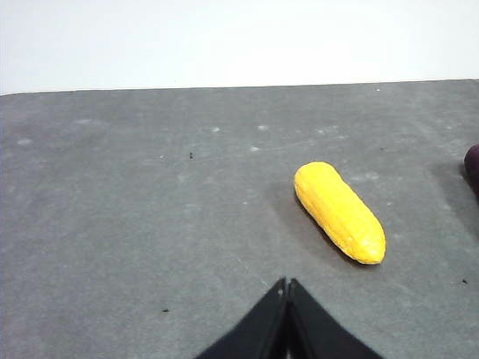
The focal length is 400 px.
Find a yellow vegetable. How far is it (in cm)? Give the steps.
Location: (326, 197)
Edges: (323, 229), (359, 198)
Apparent span = √((359 − 323)² + (229 − 198)²) = 48 px
Real span ≈ 4.0 cm
Depth = focal length × real span / apparent span = 400 × 4.0 / 48 = 33.3 cm
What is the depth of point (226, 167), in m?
0.455
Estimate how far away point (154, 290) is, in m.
0.288
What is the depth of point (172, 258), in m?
0.319
